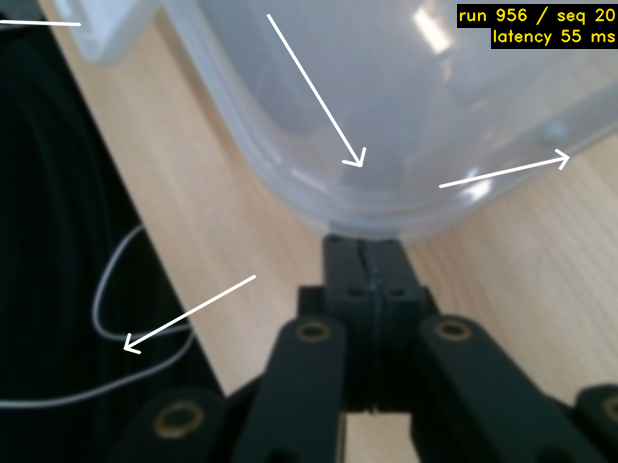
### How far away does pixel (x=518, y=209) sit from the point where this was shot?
20.0 cm

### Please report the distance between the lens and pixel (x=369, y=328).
8.1 cm

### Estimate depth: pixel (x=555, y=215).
19.7 cm

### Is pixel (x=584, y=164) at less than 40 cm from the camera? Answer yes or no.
Yes

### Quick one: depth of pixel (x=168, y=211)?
23.0 cm

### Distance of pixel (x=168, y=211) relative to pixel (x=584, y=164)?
21.3 cm

